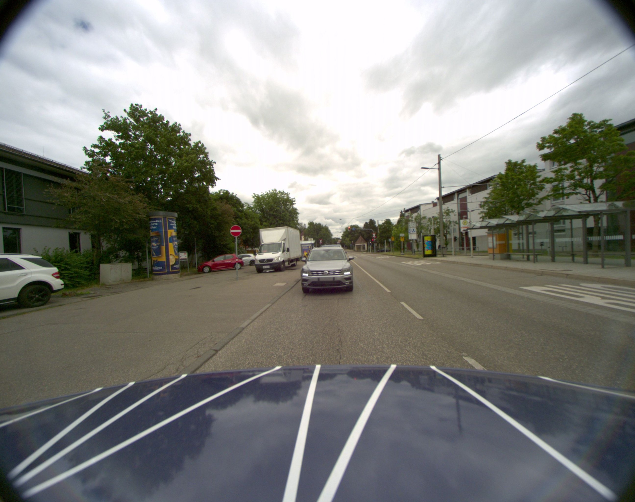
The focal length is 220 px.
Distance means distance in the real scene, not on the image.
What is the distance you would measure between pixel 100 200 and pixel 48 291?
4.98 meters

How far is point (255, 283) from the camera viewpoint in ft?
37.0

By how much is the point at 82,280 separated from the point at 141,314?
10.3m

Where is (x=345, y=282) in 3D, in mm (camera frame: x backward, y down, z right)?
(-7471, 963, 898)

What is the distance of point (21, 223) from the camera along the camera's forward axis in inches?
510

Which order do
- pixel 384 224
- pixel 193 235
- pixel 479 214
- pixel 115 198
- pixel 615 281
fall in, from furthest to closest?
1. pixel 384 224
2. pixel 479 214
3. pixel 193 235
4. pixel 115 198
5. pixel 615 281

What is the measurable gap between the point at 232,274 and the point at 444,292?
48.1 feet

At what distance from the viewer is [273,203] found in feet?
177

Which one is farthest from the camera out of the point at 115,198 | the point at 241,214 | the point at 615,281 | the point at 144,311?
the point at 241,214

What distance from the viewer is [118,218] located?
13.7m

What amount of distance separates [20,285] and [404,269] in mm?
17911

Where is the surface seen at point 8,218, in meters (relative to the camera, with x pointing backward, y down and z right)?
(-12.38, -1.92, -17.23)

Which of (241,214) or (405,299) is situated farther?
(241,214)

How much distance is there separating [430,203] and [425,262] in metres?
38.6

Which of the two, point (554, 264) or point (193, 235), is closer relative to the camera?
point (554, 264)

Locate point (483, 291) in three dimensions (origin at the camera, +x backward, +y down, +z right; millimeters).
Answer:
(-7793, 1340, 5746)

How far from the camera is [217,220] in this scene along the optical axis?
22780 mm

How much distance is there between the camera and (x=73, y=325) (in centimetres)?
578

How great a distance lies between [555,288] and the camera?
7495 mm

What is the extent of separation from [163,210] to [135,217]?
455cm

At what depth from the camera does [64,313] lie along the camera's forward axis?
7052 millimetres

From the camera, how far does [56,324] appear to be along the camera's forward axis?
5.92m

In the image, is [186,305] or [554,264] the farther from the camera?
[554,264]
